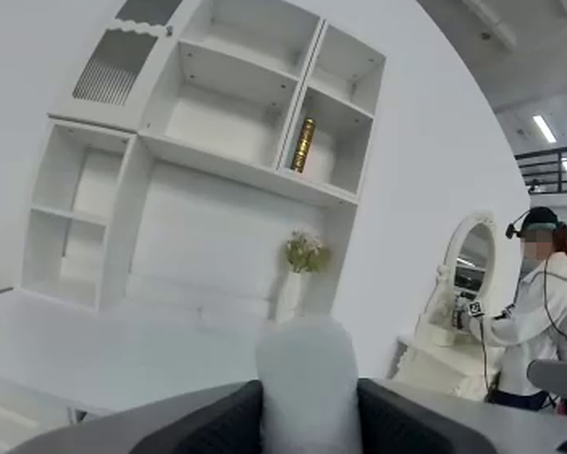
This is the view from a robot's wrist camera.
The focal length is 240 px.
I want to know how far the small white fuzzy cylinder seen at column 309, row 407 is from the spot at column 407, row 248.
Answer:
roughly 1231 mm
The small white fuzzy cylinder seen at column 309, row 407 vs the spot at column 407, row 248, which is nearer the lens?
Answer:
the small white fuzzy cylinder seen at column 309, row 407
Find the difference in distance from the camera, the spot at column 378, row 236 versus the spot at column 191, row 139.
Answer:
roughly 214 mm
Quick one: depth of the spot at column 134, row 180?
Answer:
roughly 692 mm
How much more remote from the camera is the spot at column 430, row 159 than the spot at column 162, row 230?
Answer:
roughly 343 mm
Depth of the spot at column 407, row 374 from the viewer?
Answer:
roughly 1007 mm
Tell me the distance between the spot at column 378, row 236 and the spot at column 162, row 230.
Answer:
roughly 918 mm
